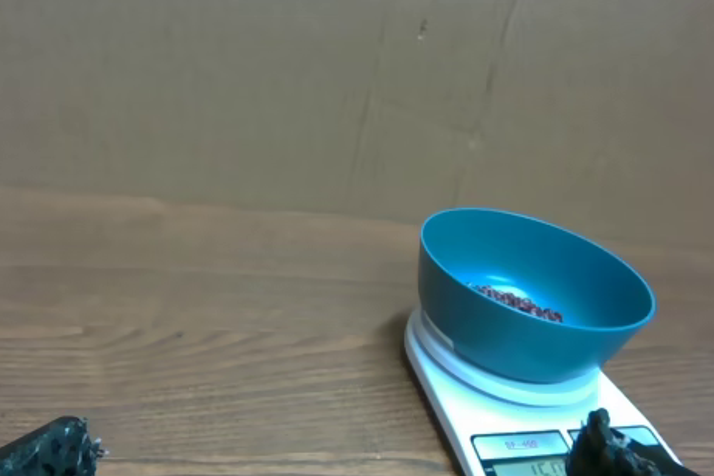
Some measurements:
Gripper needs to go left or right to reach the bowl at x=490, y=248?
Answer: right
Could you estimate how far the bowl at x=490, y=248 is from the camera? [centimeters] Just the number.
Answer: 44.2
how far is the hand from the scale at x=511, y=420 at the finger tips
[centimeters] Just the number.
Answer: 27.1
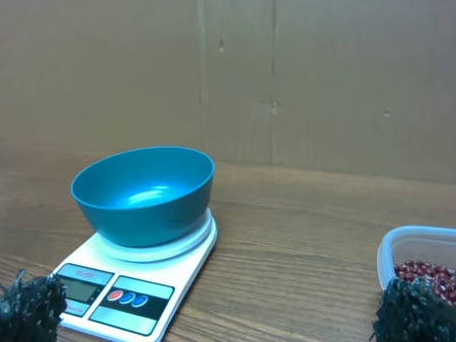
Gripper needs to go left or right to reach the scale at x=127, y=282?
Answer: left
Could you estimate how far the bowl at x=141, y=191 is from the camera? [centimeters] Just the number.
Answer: 46.3
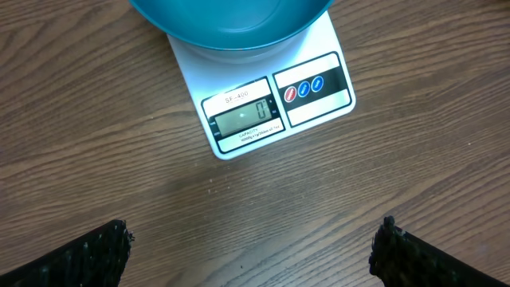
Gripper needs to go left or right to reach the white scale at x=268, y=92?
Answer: right
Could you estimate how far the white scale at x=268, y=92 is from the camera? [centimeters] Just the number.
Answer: 24.9
